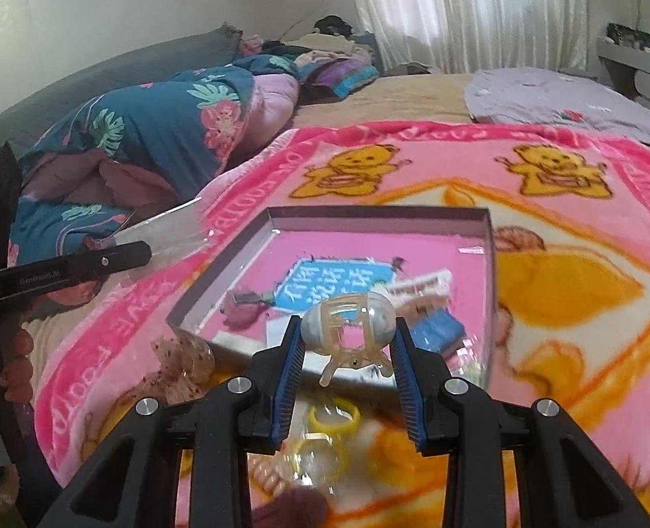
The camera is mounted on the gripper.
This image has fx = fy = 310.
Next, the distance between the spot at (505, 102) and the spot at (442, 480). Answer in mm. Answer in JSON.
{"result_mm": 921}
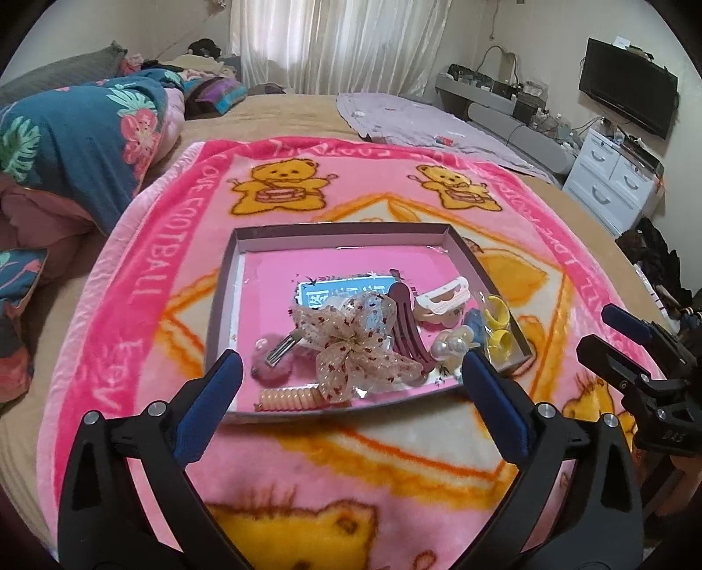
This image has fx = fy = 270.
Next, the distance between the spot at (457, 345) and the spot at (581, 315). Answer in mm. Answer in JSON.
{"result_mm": 304}
